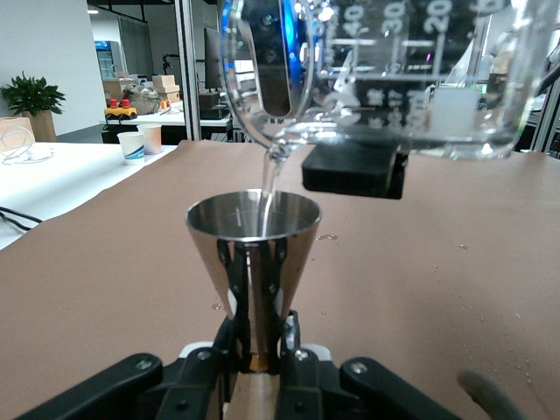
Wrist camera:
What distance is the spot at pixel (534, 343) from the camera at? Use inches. About 12.9 in
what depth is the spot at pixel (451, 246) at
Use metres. About 0.507 m
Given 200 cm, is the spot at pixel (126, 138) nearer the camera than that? Yes
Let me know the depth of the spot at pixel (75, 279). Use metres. About 0.420 m
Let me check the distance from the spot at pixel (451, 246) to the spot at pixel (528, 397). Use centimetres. About 26.1 cm
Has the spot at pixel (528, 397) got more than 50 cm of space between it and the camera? No
